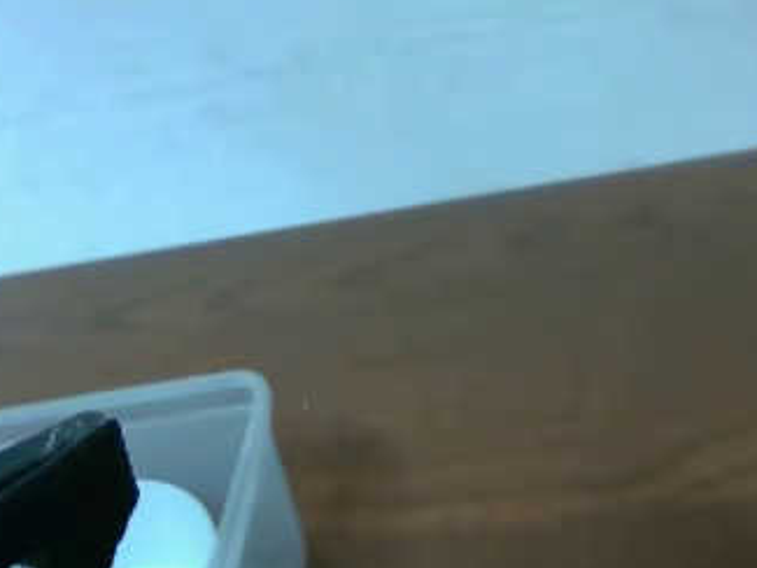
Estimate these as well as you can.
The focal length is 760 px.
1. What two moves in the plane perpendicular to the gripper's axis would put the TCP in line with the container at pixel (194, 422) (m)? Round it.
left 0.12 meters / down 0.14 meters
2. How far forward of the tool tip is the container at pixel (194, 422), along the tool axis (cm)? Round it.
18 centimeters
